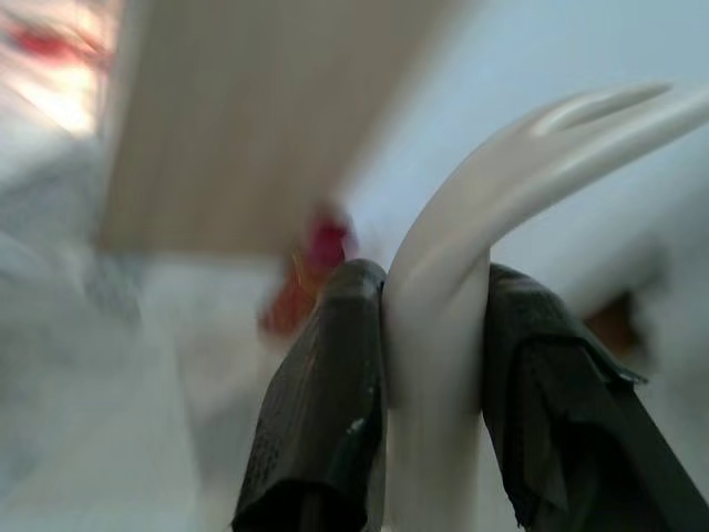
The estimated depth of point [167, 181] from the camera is 86.8 centimetres.
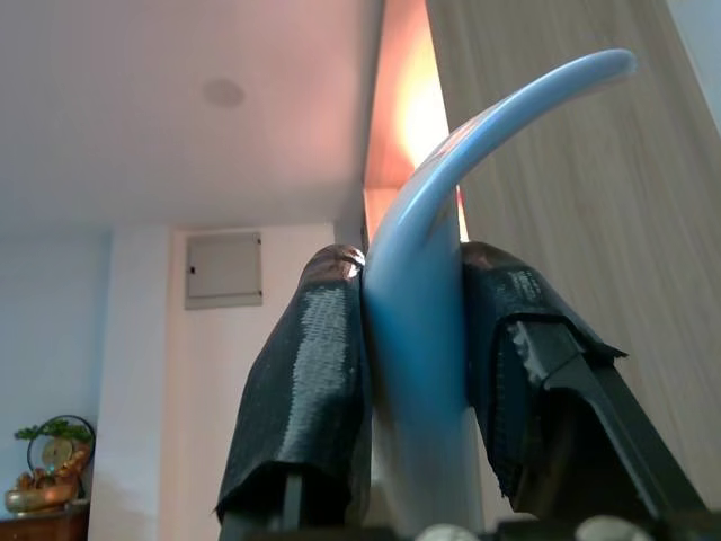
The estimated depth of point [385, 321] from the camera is 7.6 centimetres.
